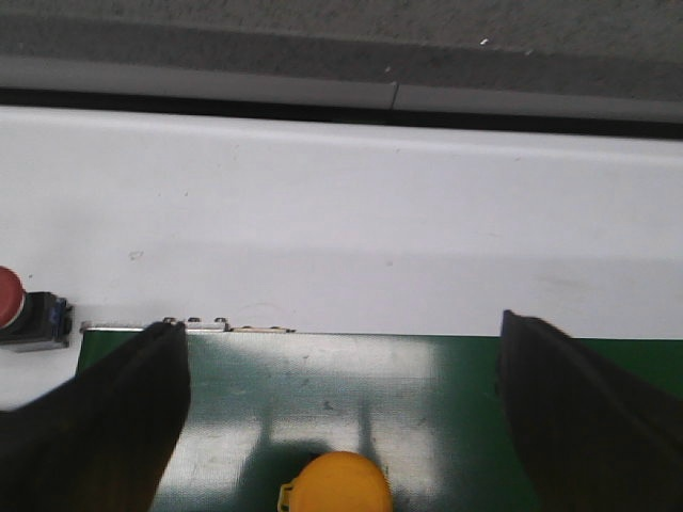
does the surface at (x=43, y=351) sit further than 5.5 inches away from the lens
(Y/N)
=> Y.
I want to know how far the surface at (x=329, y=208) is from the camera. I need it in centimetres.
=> 39.0 centimetres.
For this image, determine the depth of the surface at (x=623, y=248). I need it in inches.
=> 15.4 inches.
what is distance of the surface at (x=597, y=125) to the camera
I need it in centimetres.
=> 42.9 centimetres.
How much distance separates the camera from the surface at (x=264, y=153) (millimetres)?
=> 405 millimetres.
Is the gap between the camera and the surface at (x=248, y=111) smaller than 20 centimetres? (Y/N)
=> N.
